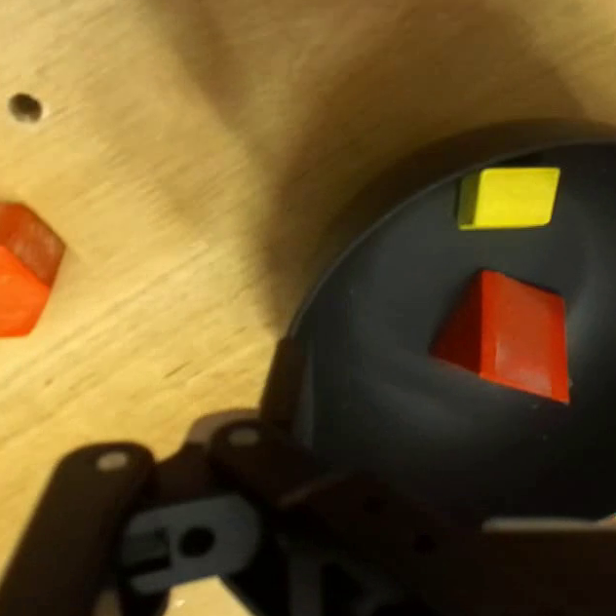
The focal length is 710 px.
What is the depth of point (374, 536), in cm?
8.4
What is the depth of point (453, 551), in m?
0.08
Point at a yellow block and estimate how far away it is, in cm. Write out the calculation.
Pixel: (508, 195)
Endpoints: (458, 198), (555, 198)
Size in pixels = 555 - 458 = 97 px
Real size ≈ 3.3 cm
Distance from the camera = focal length · real size / size in pixels = 710 · 3.3 / 97 = 24.2 cm
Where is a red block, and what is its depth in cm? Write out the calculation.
Pixel: (503, 333)
Endpoints: (454, 312), (566, 354)
Size in pixels = √((566 - 454)² + (354 - 312)²) = 120 px
Real size ≈ 4.6 cm
Distance from the camera = focal length · real size / size in pixels = 710 · 4.6 / 120 = 27.2 cm
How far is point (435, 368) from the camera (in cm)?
30.2
